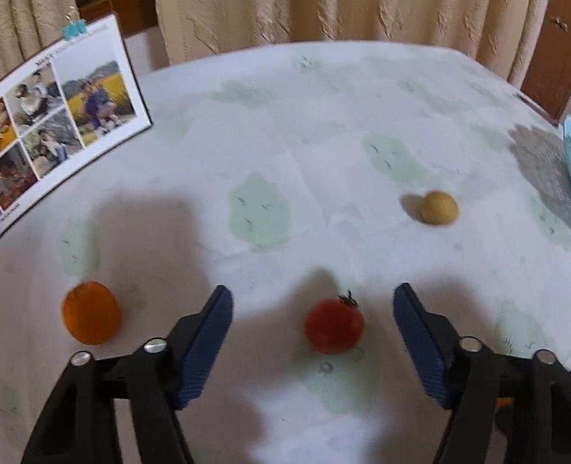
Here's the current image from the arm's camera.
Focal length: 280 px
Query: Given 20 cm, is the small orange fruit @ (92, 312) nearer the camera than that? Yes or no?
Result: yes
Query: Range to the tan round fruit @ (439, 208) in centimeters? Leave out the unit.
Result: 16.7
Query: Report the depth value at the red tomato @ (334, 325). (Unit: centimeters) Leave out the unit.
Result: 12.5
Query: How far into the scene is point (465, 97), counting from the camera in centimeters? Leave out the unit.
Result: 29.6
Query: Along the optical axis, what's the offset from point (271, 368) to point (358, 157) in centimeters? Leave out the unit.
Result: 9.0
